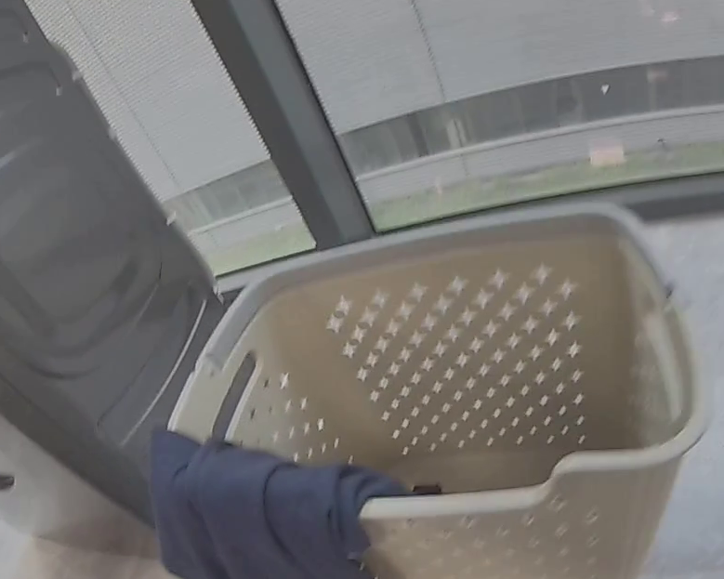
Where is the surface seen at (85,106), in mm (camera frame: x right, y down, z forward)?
(-372, -262, 611)

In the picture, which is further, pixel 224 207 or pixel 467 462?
pixel 224 207

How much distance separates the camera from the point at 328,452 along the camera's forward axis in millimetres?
554

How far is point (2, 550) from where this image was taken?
0.865 m

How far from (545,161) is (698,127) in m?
0.329

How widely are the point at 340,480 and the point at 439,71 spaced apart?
0.848 m

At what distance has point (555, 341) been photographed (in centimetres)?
46.5

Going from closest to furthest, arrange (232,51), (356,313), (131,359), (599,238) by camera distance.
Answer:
(599,238) < (356,313) < (131,359) < (232,51)

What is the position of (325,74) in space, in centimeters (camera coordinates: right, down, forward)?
(-7.4, -43.5, 96.3)

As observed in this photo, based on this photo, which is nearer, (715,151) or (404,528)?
(404,528)

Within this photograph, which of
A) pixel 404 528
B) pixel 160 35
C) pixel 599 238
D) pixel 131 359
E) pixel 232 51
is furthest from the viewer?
pixel 160 35

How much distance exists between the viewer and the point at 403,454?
2.137ft

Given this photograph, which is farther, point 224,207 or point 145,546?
point 224,207

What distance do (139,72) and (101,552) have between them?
0.977 m

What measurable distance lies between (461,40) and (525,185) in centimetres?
32.9

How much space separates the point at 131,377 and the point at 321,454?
0.903 ft

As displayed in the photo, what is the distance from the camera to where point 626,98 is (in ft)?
2.842

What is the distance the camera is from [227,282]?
1.289 m

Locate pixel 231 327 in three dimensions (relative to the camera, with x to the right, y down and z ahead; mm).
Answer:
(-125, 34, 460)

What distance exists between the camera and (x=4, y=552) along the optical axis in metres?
0.856

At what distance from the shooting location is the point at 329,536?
270mm

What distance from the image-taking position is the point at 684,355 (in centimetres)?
25.0

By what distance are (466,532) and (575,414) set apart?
308 millimetres
